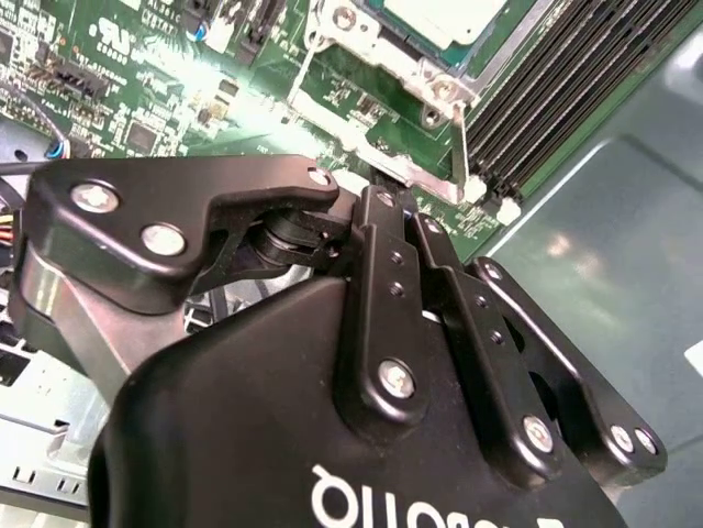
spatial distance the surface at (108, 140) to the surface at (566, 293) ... 7.8in.
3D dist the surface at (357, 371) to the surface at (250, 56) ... 4.9in.
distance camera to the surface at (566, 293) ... 6.5in.
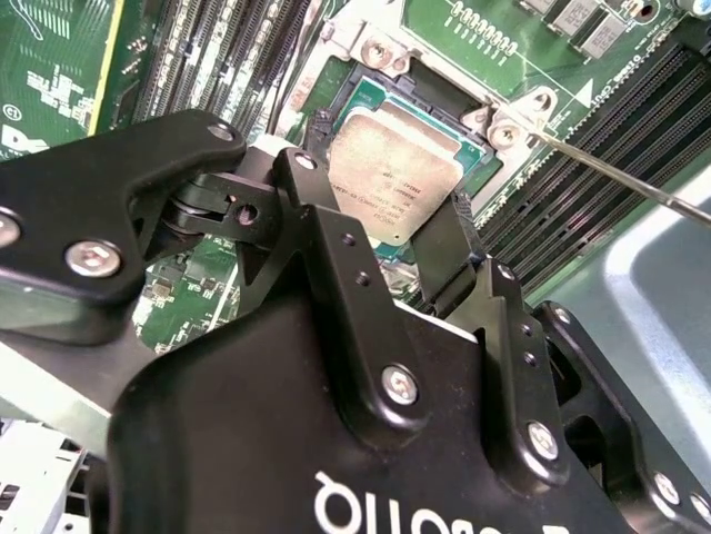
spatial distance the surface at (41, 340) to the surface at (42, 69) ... 4.2in.
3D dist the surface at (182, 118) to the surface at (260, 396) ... 2.9in.
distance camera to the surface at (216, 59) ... 4.8in.
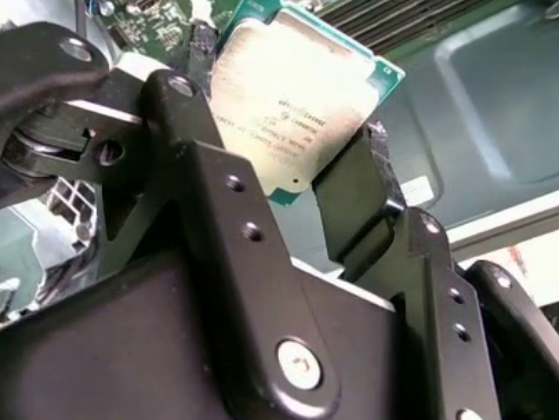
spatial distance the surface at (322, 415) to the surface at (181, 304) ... 0.9in.
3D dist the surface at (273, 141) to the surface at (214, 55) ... 1.2in.
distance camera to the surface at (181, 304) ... 2.9in.
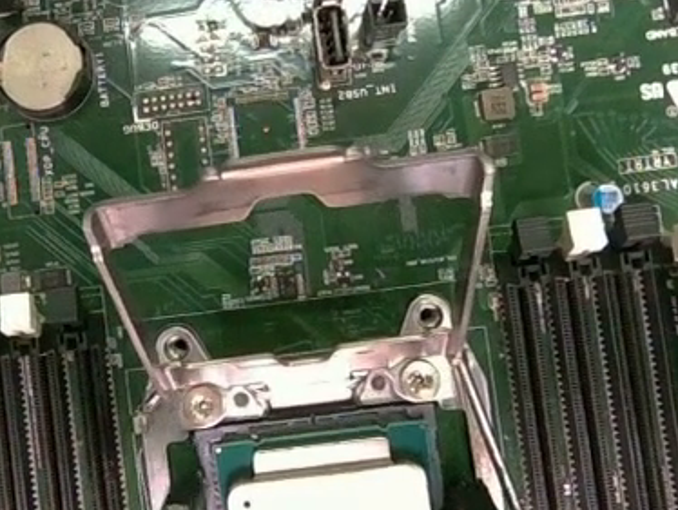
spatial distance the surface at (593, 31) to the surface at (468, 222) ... 2.0in.
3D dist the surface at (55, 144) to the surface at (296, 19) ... 2.4in.
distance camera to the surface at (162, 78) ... 6.2in.
